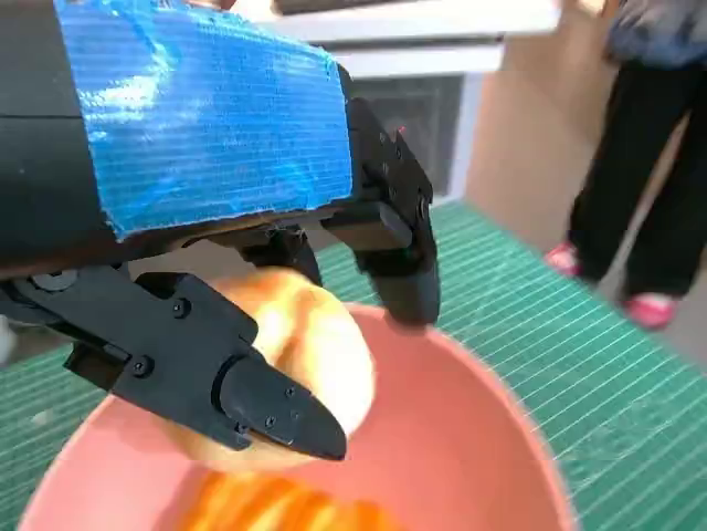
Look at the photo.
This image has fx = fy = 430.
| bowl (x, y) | (475, 444) |
